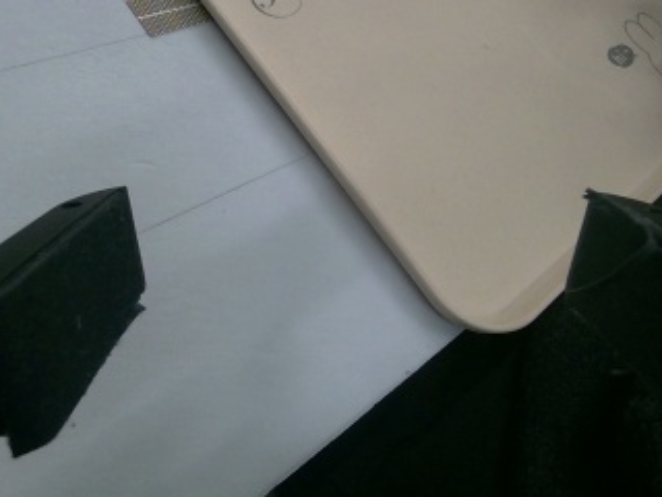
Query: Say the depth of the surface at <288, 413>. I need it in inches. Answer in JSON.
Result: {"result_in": 6}
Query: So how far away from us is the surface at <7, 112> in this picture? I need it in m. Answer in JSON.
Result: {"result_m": 0.18}
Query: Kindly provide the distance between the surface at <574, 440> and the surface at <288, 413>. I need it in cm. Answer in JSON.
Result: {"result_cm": 15}
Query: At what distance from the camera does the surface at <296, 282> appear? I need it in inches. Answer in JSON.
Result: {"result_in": 7}
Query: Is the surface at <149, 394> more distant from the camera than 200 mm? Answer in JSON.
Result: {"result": false}
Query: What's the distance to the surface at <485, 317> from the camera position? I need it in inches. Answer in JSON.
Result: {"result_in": 8}
